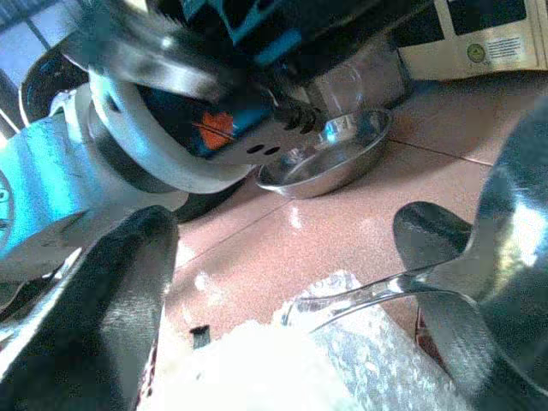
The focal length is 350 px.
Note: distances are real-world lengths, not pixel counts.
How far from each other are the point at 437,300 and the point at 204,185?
74mm

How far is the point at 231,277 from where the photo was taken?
0.286 m

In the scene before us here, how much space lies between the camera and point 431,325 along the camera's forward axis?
0.258 ft

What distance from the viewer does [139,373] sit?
69 millimetres

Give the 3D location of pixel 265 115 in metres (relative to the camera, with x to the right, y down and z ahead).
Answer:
(-0.002, -0.021, 0.085)

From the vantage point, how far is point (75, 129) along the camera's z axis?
115 mm

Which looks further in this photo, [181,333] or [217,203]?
[217,203]

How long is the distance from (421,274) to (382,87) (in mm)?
398

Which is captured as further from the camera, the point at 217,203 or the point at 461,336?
the point at 217,203

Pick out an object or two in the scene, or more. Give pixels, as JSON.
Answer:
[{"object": "metal ladle", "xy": [505, 248]}]

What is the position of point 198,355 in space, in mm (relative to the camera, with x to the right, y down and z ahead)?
(-45, 93, 203)

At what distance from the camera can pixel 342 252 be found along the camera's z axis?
0.245 meters

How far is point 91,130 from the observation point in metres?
0.115

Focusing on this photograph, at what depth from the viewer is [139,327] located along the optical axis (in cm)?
6.9

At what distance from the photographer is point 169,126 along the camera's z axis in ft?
0.325

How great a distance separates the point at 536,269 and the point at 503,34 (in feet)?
1.067

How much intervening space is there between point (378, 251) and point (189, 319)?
0.151 meters

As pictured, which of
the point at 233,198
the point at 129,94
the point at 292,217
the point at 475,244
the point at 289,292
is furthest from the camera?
the point at 233,198
